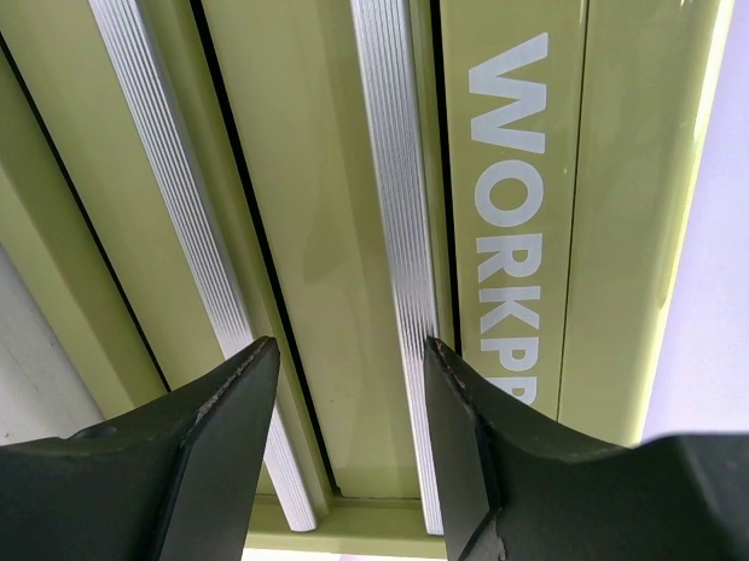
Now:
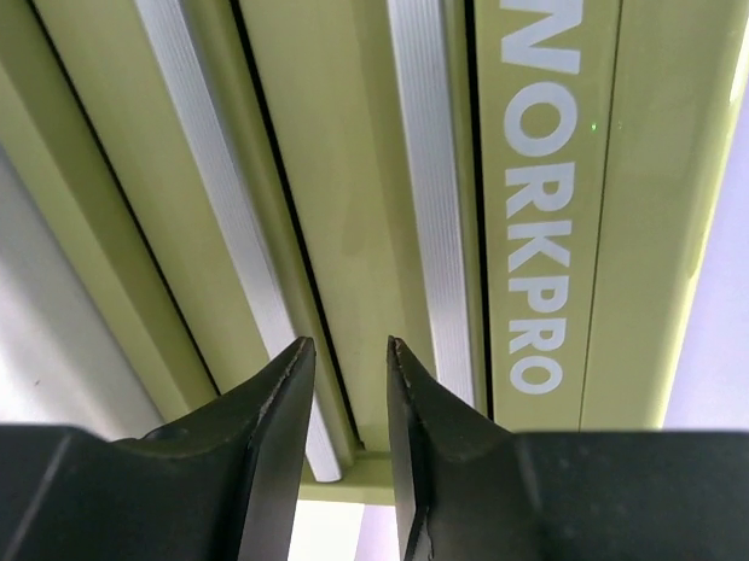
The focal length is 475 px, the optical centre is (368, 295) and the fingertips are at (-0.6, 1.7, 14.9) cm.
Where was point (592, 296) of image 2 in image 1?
[562, 353]
